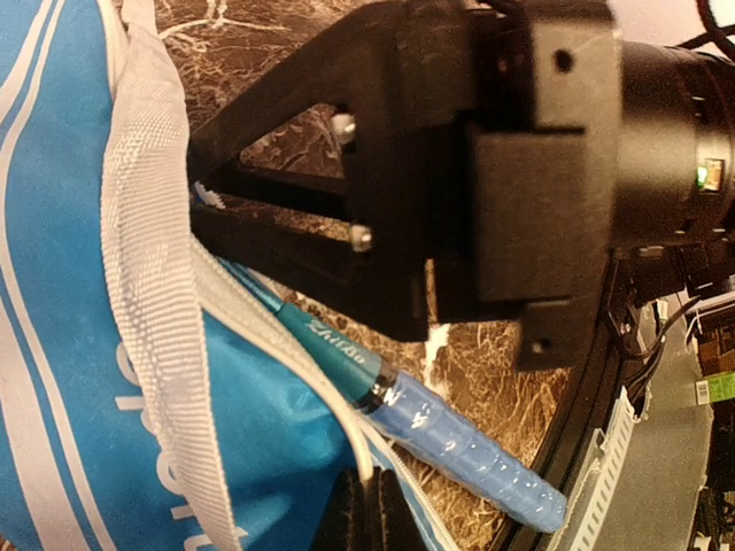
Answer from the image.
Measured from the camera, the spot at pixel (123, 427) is 10cm away.
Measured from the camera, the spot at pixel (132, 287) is 10cm away.
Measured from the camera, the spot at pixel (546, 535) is 20cm away.
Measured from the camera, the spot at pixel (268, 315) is 12cm away.
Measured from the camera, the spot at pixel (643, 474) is 30cm away.
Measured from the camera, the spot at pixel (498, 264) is 7cm away.
